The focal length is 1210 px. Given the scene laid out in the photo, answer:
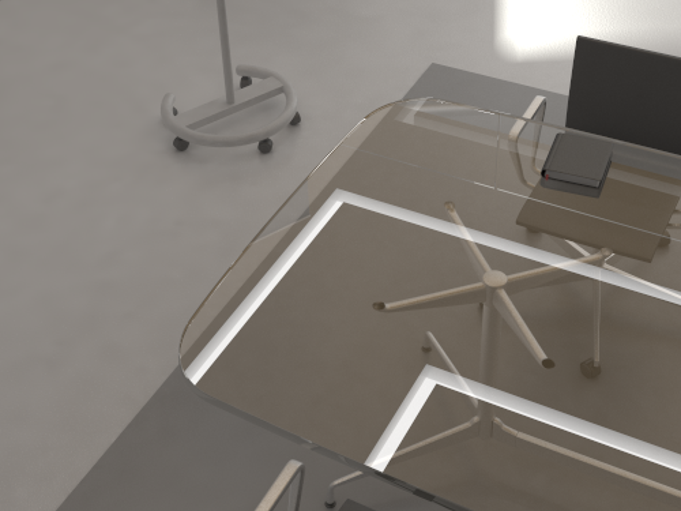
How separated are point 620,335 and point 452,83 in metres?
2.31

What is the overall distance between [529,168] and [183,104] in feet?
6.56

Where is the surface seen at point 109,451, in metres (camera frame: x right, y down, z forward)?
(-0.67, 0.57, 3.57)

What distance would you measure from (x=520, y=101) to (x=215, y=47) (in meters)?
1.37

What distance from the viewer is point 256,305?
2.97 m

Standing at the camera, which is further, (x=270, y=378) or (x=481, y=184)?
(x=481, y=184)

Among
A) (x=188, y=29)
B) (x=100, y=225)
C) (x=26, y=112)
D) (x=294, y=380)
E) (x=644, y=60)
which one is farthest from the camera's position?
(x=188, y=29)

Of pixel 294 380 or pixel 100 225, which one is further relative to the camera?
pixel 100 225

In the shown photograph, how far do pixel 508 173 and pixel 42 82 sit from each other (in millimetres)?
2513

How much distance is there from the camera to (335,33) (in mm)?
5319

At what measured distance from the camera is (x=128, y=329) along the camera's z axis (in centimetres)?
396

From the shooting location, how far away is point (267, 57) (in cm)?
518

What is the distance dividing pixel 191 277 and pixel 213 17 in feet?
5.79

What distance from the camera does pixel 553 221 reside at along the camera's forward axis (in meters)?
3.18

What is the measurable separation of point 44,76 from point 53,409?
1916 millimetres

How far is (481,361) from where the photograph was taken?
9.23 ft

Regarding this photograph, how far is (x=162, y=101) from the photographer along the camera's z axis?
187 inches

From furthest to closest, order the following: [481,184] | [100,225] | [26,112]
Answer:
[26,112], [100,225], [481,184]

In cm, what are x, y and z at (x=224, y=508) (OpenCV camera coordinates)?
(-32, 70, 341)

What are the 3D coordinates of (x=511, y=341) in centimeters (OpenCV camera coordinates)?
(40, 20, 286)

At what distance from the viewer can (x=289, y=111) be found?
468 centimetres

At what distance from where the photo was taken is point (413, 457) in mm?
2613
